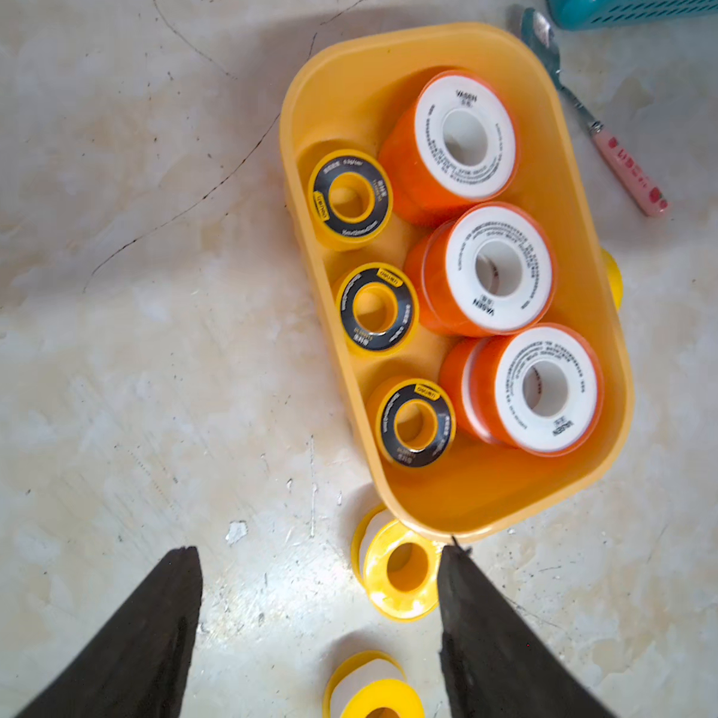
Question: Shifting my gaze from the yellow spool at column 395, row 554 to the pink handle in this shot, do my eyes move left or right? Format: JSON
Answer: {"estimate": "right"}

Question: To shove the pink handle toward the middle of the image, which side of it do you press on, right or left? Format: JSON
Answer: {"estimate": "right"}

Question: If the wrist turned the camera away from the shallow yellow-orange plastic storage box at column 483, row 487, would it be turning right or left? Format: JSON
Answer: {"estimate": "left"}

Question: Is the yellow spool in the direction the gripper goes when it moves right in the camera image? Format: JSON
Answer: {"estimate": "yes"}

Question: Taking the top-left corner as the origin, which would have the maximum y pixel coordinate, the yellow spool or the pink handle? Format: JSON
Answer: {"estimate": "the yellow spool"}

